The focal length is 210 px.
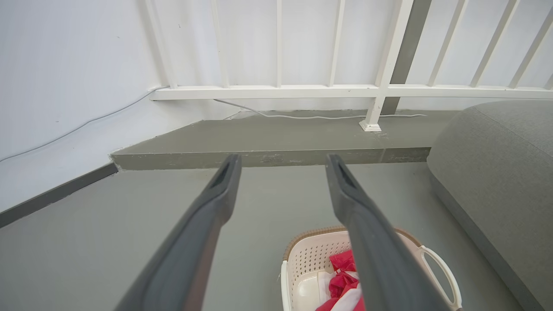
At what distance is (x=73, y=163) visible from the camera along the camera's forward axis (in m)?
0.686

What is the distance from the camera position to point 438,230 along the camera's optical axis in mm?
595

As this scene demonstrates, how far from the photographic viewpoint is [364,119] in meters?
0.921

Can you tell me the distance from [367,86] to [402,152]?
28.5 cm

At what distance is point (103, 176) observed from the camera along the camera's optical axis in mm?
768

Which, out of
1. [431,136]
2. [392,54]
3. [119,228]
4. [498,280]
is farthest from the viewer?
[431,136]

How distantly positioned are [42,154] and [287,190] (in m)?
0.774

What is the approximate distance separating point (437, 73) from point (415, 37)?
213 mm

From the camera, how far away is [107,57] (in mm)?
628

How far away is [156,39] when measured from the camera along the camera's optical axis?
67.0cm

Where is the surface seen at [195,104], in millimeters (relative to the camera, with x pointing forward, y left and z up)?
(920, 350, 192)

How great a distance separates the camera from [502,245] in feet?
1.399

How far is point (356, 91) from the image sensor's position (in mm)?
795

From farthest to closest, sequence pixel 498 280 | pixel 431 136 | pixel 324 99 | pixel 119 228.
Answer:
pixel 324 99 > pixel 431 136 > pixel 119 228 > pixel 498 280

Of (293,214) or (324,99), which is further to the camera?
(324,99)

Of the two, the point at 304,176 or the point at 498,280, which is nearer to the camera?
the point at 498,280

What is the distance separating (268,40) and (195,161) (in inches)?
23.38

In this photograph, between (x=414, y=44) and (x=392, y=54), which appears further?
(x=414, y=44)

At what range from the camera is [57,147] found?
633 millimetres

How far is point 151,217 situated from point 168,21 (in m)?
0.647

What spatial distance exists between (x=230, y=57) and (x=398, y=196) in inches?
34.16

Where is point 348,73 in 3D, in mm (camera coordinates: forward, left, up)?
(1017, -349, 361)

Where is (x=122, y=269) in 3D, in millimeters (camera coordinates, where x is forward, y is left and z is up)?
(515, 385, -306)
